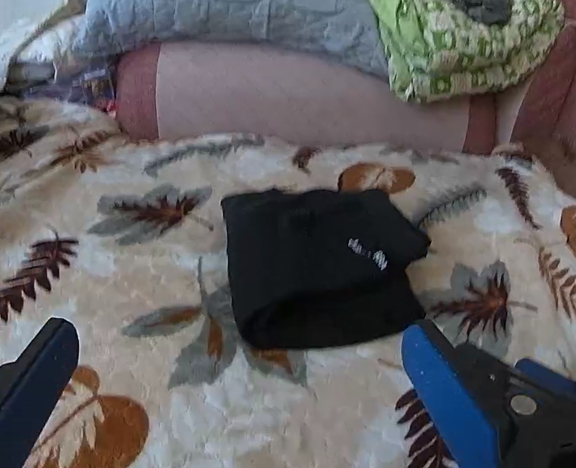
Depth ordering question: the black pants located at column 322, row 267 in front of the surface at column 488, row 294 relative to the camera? yep
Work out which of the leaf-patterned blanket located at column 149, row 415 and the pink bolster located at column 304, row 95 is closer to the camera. the leaf-patterned blanket
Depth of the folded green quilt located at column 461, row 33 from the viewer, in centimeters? 54.2 centimeters
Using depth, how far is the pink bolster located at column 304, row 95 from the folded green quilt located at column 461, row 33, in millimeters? 310 millimeters
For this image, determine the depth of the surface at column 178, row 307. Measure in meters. 0.335 meters
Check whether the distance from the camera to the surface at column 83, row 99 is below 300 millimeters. nope
